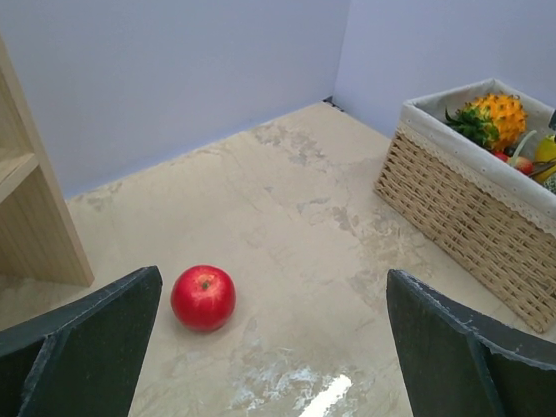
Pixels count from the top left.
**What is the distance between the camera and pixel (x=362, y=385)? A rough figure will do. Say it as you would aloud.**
Forty-five centimetres.

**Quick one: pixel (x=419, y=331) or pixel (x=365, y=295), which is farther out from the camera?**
Pixel (x=365, y=295).

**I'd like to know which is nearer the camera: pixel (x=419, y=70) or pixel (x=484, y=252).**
Pixel (x=484, y=252).

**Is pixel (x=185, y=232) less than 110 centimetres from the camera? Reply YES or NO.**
YES.

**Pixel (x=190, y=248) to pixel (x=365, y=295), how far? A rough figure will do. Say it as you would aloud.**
Twenty-six centimetres.

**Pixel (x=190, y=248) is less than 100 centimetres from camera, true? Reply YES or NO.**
YES.

